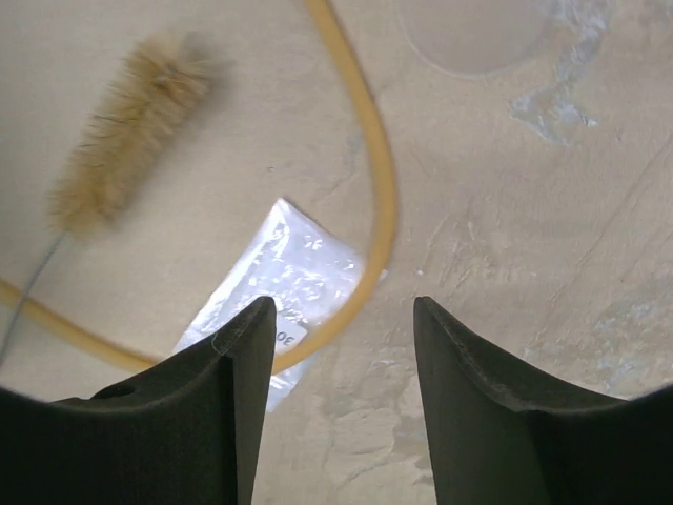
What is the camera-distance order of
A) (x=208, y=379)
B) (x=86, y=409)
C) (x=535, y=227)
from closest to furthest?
(x=86, y=409) < (x=208, y=379) < (x=535, y=227)

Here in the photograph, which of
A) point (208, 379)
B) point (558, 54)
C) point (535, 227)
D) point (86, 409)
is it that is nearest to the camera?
point (86, 409)

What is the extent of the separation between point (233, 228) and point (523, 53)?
14.0 centimetres

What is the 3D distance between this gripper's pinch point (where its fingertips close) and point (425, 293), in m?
0.074

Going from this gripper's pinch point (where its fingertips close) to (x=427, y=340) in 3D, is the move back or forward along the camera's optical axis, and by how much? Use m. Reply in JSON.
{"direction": "back", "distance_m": 0.030}

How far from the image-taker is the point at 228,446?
0.290 feet

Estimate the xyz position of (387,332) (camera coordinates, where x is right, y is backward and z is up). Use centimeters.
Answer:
(2.5, -21.9, -3.9)

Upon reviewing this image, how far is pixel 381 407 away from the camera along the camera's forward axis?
232 millimetres

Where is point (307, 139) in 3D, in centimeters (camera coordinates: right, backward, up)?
(-1.2, -19.2, 4.7)

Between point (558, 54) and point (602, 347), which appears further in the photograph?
point (602, 347)

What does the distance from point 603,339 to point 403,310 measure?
100 millimetres

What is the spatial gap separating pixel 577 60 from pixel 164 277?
0.199 metres

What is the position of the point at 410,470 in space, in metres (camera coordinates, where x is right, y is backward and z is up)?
(0.040, -0.244, -0.118)

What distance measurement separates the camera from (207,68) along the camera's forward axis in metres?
0.184

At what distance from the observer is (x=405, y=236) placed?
204mm

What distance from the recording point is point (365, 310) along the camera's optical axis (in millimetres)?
215

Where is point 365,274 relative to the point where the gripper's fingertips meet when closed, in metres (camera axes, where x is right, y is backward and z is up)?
(0.011, -0.060, 0.008)

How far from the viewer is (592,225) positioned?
0.657ft

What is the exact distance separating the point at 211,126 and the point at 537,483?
0.576ft

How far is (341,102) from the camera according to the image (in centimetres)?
18.7

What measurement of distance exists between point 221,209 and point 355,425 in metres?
0.129

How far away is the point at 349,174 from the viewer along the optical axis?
0.196 meters

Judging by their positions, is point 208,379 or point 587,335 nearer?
point 208,379

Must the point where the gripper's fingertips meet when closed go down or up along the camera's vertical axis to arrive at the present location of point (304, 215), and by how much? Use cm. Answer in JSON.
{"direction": "up", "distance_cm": 3.4}

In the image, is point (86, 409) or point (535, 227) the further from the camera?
point (535, 227)

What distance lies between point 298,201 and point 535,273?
0.372 ft

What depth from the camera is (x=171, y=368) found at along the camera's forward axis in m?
0.088
